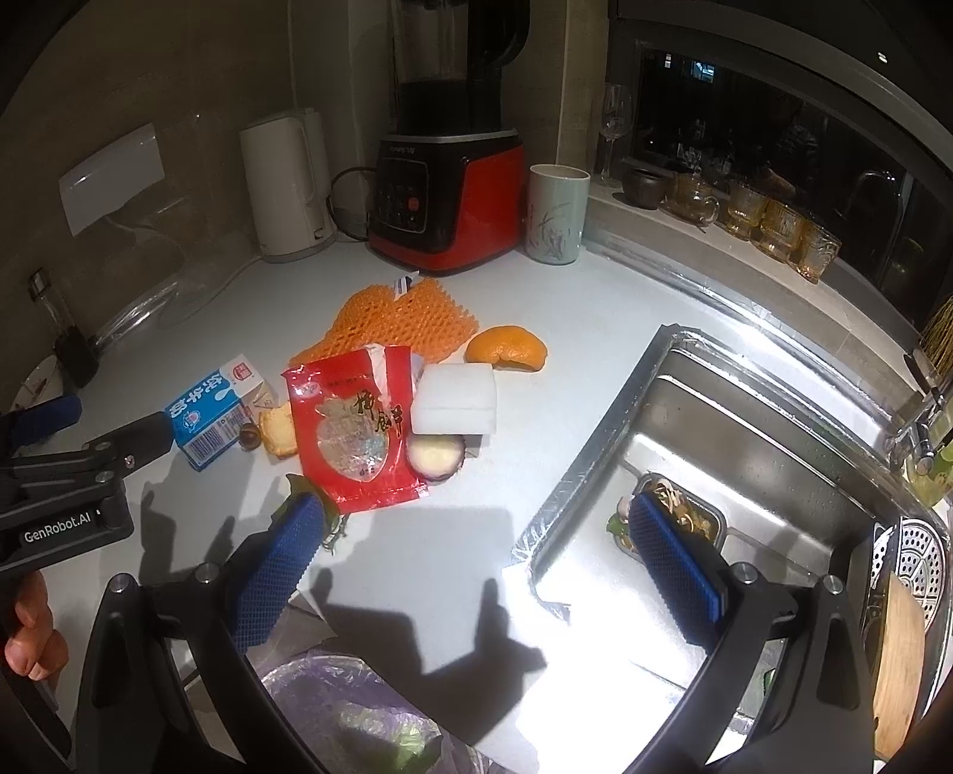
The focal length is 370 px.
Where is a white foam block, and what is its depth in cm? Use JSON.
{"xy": [454, 399], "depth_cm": 26.3}
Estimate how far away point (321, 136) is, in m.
0.400
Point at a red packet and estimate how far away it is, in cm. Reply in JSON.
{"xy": [349, 401], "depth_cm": 26.3}
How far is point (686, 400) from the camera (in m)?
0.459
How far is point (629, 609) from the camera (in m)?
0.367
